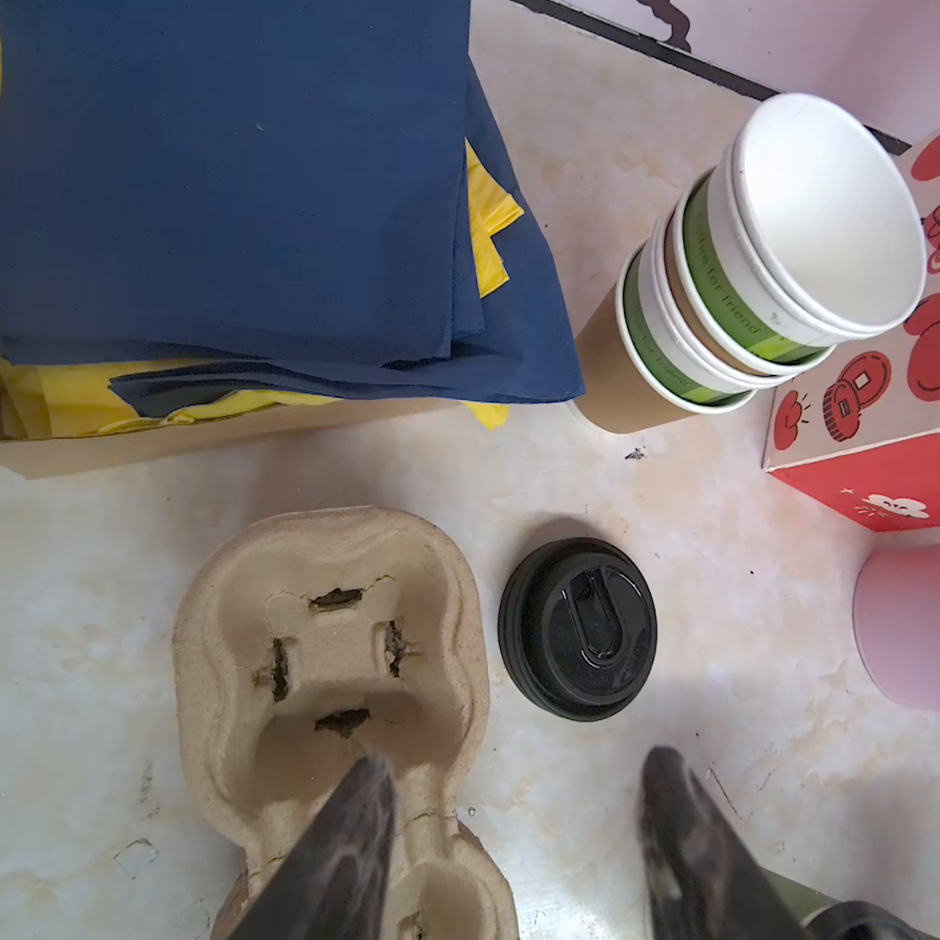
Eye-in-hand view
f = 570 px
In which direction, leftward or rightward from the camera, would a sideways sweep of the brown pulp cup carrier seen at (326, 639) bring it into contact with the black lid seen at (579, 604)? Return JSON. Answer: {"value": "rightward"}
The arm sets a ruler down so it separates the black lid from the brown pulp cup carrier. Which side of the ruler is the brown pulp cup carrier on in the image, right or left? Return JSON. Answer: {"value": "left"}
